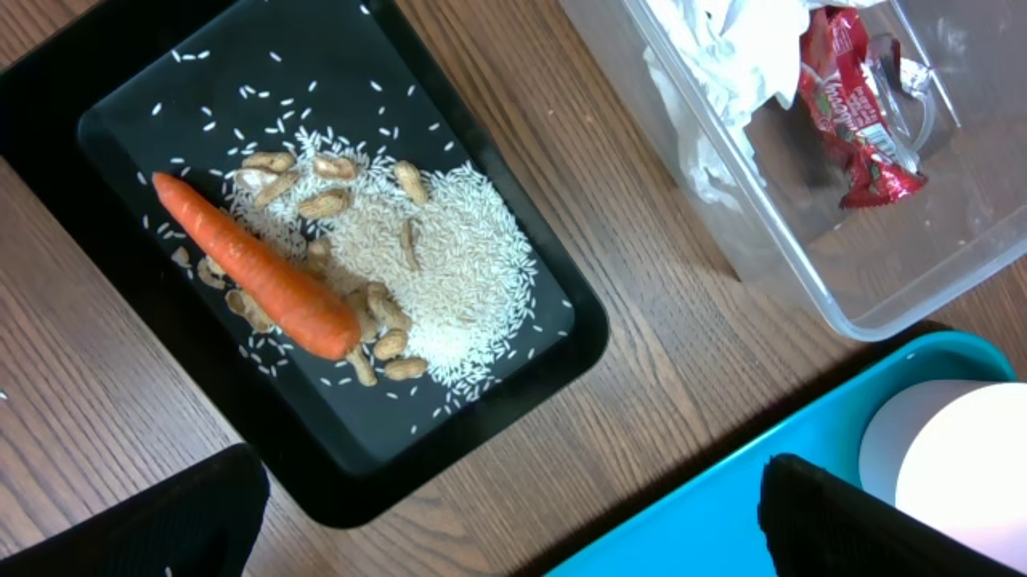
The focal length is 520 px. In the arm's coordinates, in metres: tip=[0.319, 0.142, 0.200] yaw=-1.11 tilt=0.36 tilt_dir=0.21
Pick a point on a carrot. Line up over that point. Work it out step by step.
Carrot: pixel (297, 302)
Where the gripper would land: (480, 311)
Offset right in the image: about -0.093 m
Offset up in the image: about 0.008 m
Image right, in the arm's axes = (cos(yaw), sin(yaw)) = (cos(-1.11), sin(-1.11)) = (0.445, -0.896)
Image up, in the arm's axes = (-sin(yaw), cos(yaw)) = (0.896, 0.445)
Move = offset right * image right + offset up * image up = -0.093 * (0.445, -0.896) + 0.008 * (0.896, 0.445) = (-0.034, 0.087) m
New position = tip + move = (0.319, 0.142) + (-0.034, 0.087) = (0.285, 0.229) m
Distance to move = sqrt((-0.034)^2 + 0.087^2) = 0.093 m
Lined up before moving (within 0.02 m)? 0.093 >= 0.02, so no
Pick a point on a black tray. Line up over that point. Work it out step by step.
Black tray: pixel (347, 478)
Where the gripper would land: (480, 311)
Offset right in the image: about -0.078 m
Offset up in the image: about -0.101 m
Image right, in the arm's axes = (cos(yaw), sin(yaw)) = (cos(-1.11), sin(-1.11)) = (0.445, -0.896)
Image up, in the arm's axes = (-sin(yaw), cos(yaw)) = (0.896, 0.445)
Move = offset right * image right + offset up * image up = -0.078 * (0.445, -0.896) + (-0.101) * (0.896, 0.445) = (-0.125, 0.025) m
New position = tip + move = (0.319, 0.142) + (-0.125, 0.025) = (0.194, 0.167) m
Distance to move = sqrt((-0.125)^2 + 0.025^2) = 0.127 m
Lined up before moving (within 0.02 m)? 0.127 >= 0.02, so no
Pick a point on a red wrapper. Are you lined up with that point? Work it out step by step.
Red wrapper: pixel (860, 143)
Where the gripper would land: (480, 311)
Offset right in the image: about 0.179 m
Offset up in the image: about 0.090 m
Image right, in the arm's axes = (cos(yaw), sin(yaw)) = (cos(-1.11), sin(-1.11)) = (0.445, -0.896)
Image up, in the arm's axes = (-sin(yaw), cos(yaw)) = (0.896, 0.445)
Move = offset right * image right + offset up * image up = 0.179 * (0.445, -0.896) + 0.090 * (0.896, 0.445) = (0.160, -0.120) m
New position = tip + move = (0.319, 0.142) + (0.160, -0.120) = (0.479, 0.022) m
Distance to move = sqrt(0.160^2 + (-0.120)^2) = 0.200 m
Lined up (within 0.02 m)? 0.200 >= 0.02, so no
